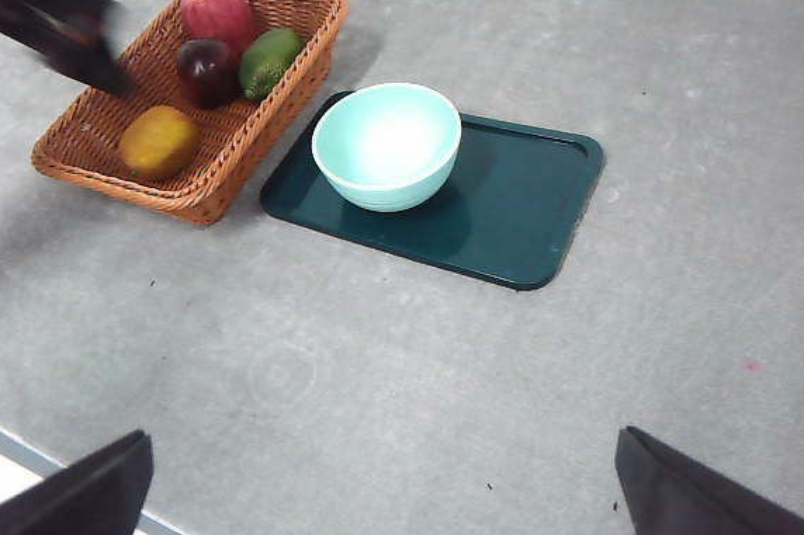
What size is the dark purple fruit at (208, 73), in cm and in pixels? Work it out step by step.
Actual span ≈ 6.1 cm
Endpoints: (208, 40), (208, 107)
Span in pixels = 107 - 40 = 67 px
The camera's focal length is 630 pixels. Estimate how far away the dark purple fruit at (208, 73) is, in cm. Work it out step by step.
Distance = focal length · actual span / span in pixels = 630 · 6.1 / 67 = 57.4 cm
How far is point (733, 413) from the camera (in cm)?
39.8
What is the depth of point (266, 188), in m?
0.57
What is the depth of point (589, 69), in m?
0.59
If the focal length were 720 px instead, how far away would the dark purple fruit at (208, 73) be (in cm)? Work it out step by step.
Distance = focal length · actual span / span in pixels = 720 · 6.1 / 67 = 65.6 cm
